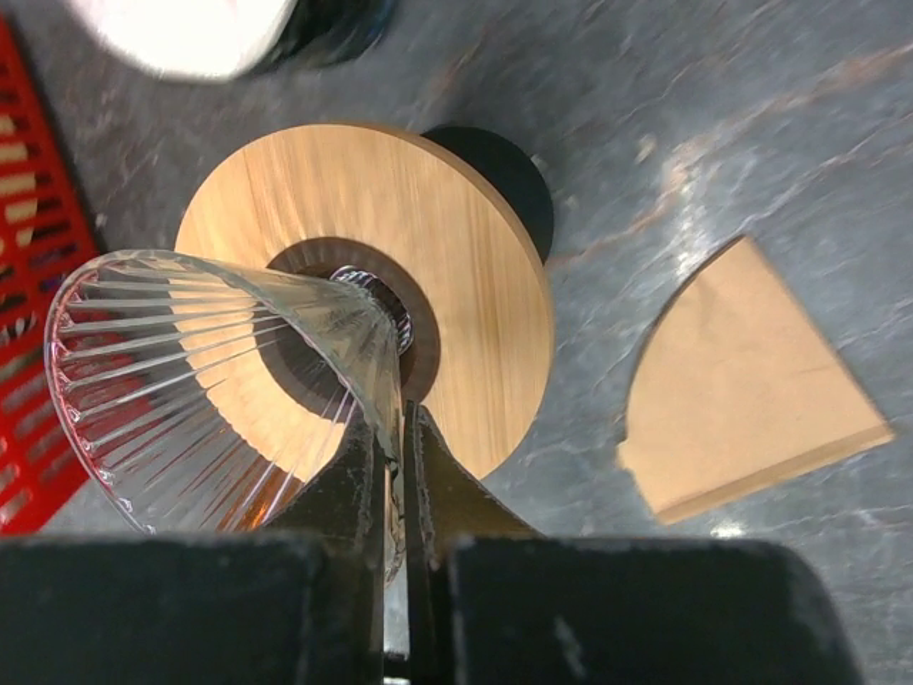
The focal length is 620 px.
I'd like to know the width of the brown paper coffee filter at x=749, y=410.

109 mm

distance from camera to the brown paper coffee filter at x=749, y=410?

294 mm

